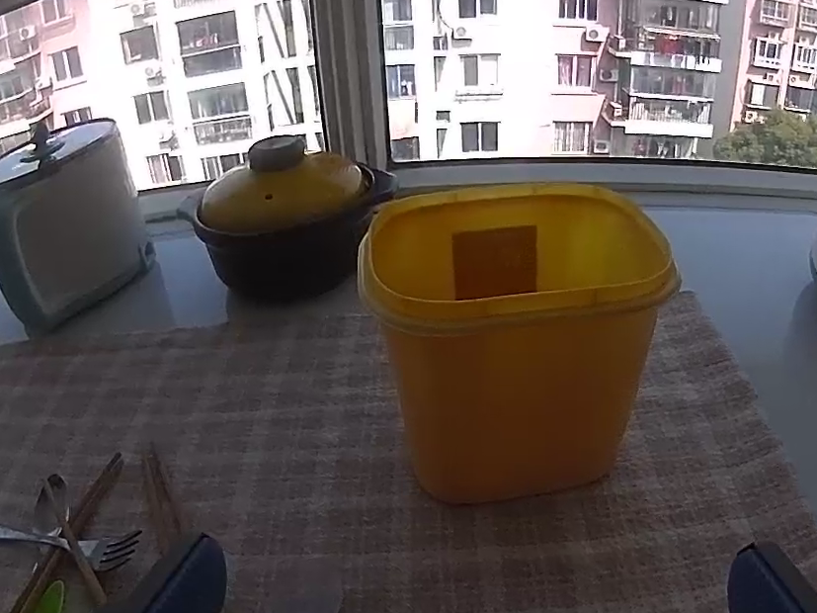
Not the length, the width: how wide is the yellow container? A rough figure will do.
I'd put it at 0.12m.
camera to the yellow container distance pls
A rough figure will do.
The yellow container sits about 0.24m away.
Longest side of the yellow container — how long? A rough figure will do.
Estimated 0.17m.
